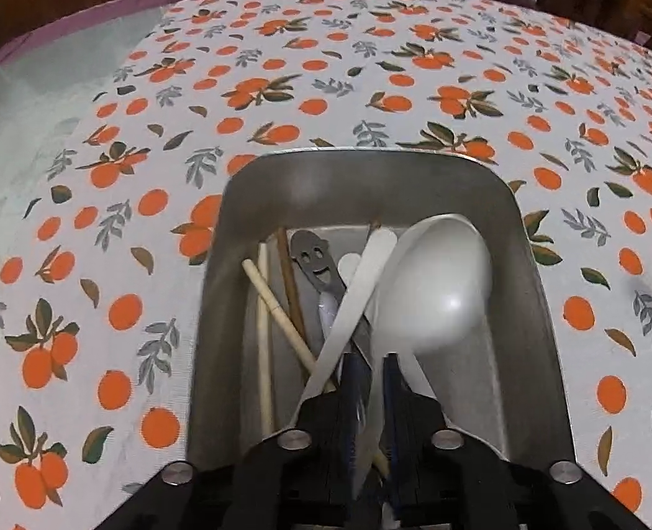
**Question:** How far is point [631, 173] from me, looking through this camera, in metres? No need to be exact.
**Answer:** 0.23 metres

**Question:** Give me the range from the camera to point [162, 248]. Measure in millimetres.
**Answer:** 204 millimetres

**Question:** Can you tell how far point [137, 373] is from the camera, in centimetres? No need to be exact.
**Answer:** 17 centimetres

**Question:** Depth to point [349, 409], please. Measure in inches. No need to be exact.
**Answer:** 4 inches

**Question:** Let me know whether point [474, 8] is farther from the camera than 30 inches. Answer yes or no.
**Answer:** No

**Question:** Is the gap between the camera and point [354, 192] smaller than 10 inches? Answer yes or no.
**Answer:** Yes

